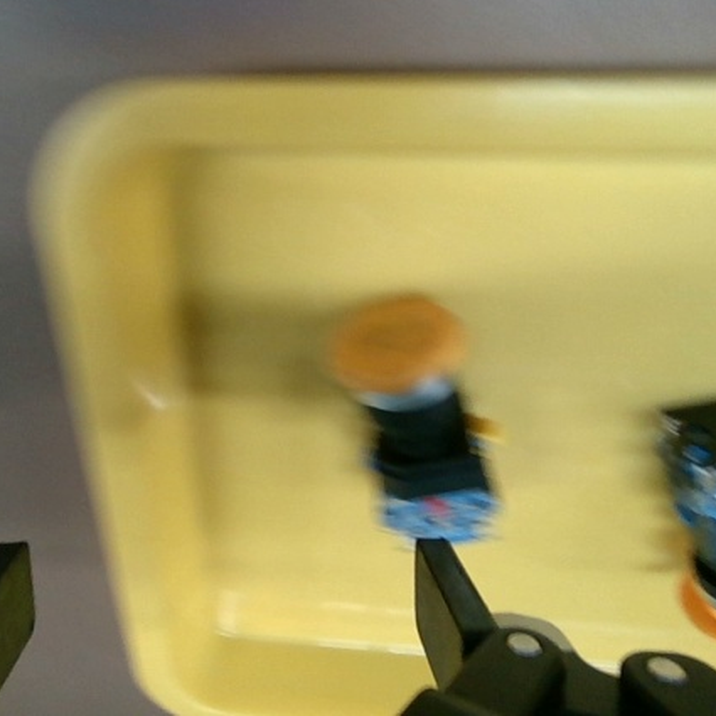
TCP to the round orange-yellow-capped button located at (403,341) along tool axis: 3.0cm
axial distance tip to the yellow tray located at (605,226): 2.4cm
lateral correction for the yellow tray located at (605,226): right: 10.4cm
shift to point the jaws at the round orange-yellow-capped button located at (403,341): right: 5.0cm, up: 4.9cm
